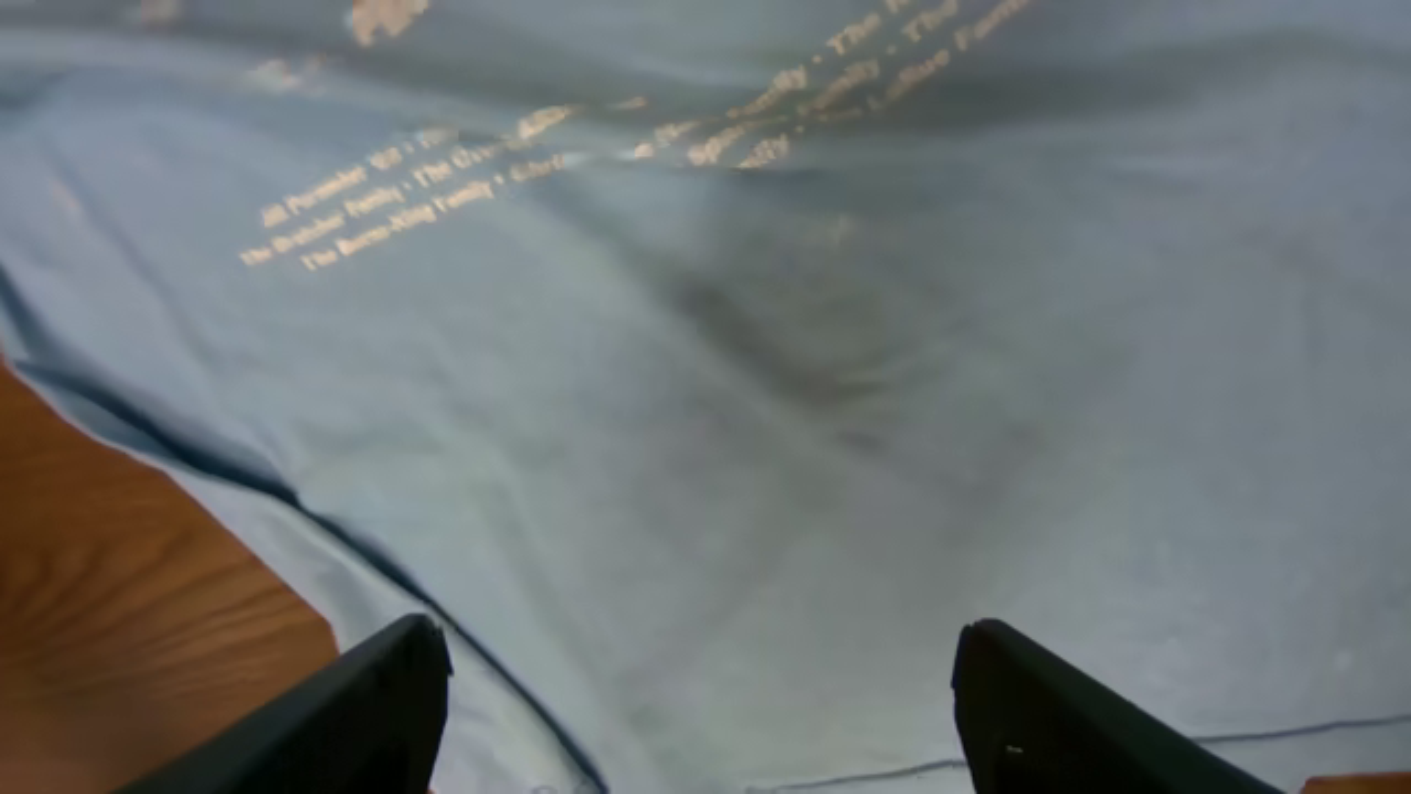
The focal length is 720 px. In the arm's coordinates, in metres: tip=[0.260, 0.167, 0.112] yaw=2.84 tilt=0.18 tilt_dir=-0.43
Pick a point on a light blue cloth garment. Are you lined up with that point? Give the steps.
Light blue cloth garment: pixel (777, 365)
Spot straight below the gripper: (776, 349)
Error right in the picture ≈ 0.000 m
Error up in the picture ≈ -0.004 m
Picture right, in the arm's axes = (cos(yaw), sin(yaw)) = (cos(2.84), sin(2.84)) = (-0.955, 0.297)
Picture up, in the arm's axes = (-sin(yaw), cos(yaw)) = (-0.297, -0.955)
Move = error right * picture right + error up * picture up = 0.000 * (-0.955, 0.297) + (-0.004) * (-0.297, -0.955) = (0.001, 0.004) m
New position = tip + move = (0.260, 0.167) + (0.001, 0.004) = (0.261, 0.171) m
Distance to move = sqrt(0.001^2 + 0.004^2) = 0.004 m
Lined up (within 0.02 m)? 0.004 < 0.02, so yes
